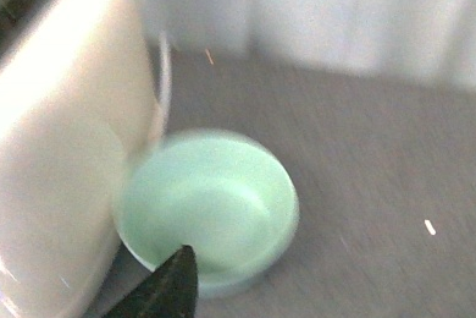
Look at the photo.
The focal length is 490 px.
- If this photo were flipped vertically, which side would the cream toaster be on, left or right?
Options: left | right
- left
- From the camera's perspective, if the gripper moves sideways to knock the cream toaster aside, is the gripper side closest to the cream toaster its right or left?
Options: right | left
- left
